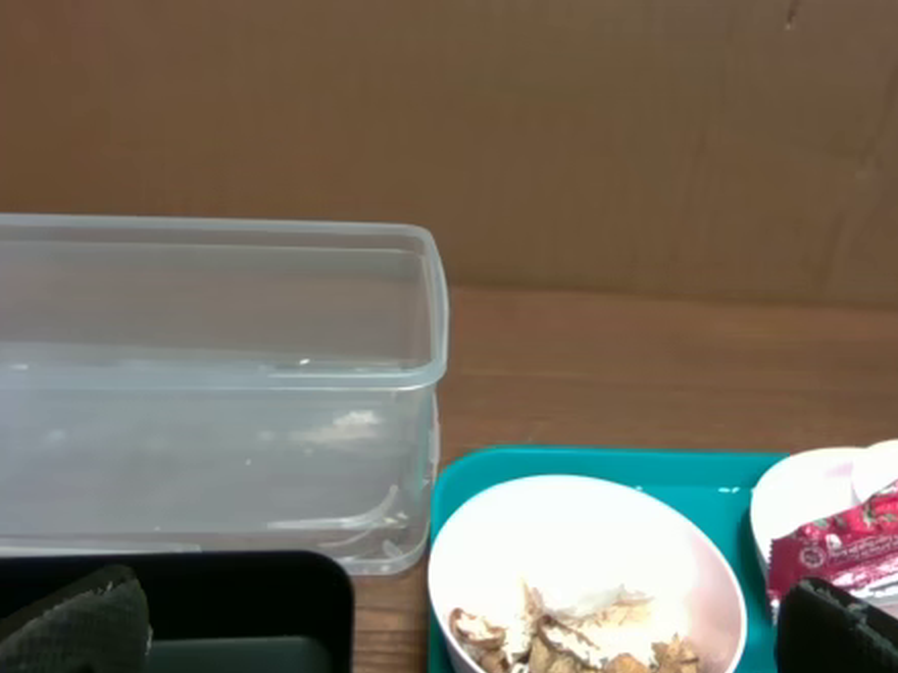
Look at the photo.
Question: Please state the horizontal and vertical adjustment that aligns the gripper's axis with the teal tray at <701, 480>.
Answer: 13.5 cm to the right; 15.3 cm down.

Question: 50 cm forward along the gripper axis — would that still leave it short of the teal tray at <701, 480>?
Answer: No.

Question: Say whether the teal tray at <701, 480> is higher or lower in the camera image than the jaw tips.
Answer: Higher.

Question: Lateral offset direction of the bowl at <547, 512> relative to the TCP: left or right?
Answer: Right.

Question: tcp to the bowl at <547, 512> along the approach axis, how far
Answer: ~17.5 cm.

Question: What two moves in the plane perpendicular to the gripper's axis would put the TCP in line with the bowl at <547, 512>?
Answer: 3.8 cm to the right; 12.2 cm down.

